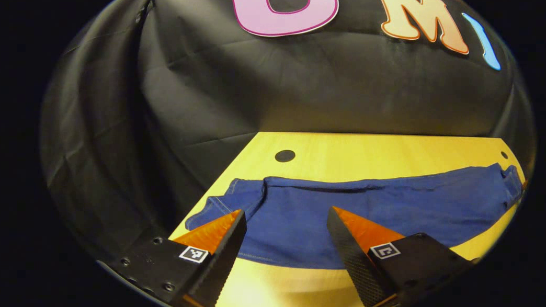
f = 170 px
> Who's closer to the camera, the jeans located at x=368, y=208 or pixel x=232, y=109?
Looks like the jeans located at x=368, y=208.
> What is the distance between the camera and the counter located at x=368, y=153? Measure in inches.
14.1 inches, roughly.
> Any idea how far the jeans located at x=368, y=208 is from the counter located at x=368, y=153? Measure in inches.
That's roughly 7.2 inches.
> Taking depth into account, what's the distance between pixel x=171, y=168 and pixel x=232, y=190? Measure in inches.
Around 17.3 inches.
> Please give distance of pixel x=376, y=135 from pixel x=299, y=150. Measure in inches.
Best guess: 9.3 inches.
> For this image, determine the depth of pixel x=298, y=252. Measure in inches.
7.8 inches from the camera.
